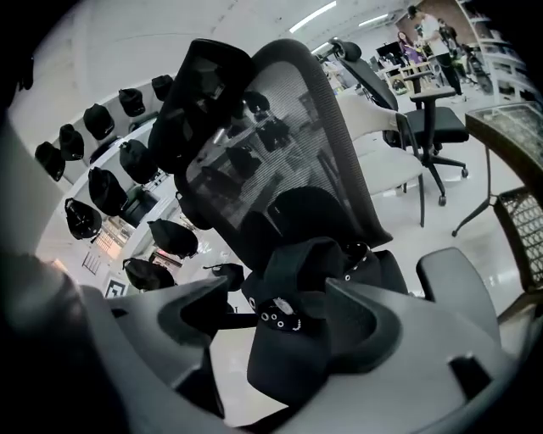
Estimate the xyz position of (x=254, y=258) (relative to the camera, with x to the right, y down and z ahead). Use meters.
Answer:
(-0.067, 0.145, 0.421)

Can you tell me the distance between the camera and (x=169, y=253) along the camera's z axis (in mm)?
472

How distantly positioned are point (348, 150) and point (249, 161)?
20.5 centimetres

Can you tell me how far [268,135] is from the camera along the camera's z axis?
234 mm

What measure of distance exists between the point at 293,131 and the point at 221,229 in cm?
35.7

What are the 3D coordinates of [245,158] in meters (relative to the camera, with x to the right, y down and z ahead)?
(-0.065, -0.135, 0.278)

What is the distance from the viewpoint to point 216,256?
675mm

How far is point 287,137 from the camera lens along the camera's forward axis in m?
0.223

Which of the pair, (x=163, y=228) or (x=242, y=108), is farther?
(x=163, y=228)

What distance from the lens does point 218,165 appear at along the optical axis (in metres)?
0.312

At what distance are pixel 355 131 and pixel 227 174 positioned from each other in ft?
2.851

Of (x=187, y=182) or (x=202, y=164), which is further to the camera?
(x=187, y=182)

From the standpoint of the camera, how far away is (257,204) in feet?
1.071

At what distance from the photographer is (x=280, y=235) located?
13.53 inches

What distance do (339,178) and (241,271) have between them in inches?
26.91

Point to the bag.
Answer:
(293,357)

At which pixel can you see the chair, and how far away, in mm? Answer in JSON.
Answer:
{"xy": [292, 125], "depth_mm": 208}

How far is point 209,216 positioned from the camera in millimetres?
413
